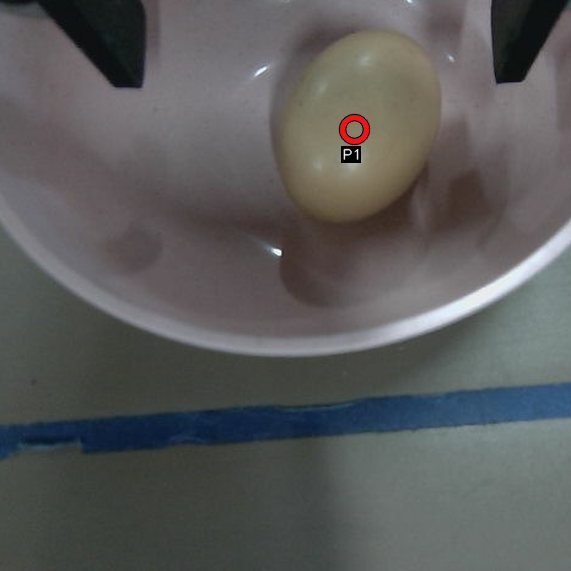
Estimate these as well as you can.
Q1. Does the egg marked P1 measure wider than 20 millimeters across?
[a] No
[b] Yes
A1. [b]

